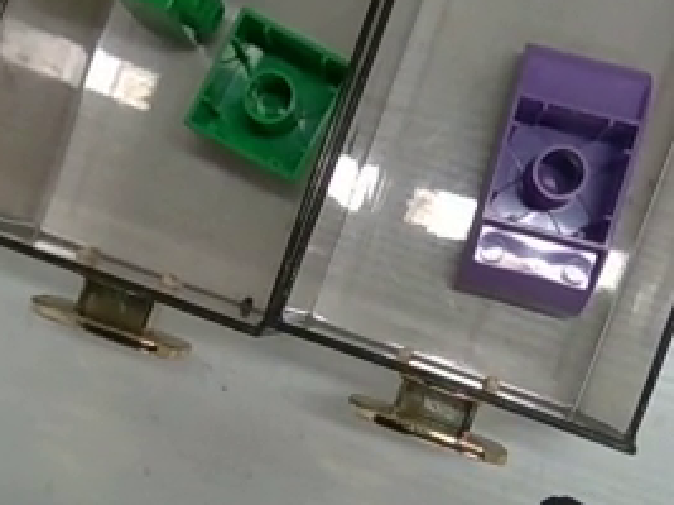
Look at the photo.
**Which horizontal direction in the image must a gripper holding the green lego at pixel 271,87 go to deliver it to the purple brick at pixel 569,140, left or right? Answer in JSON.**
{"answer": "right"}

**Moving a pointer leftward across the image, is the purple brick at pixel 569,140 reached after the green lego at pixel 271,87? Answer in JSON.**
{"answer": "no"}

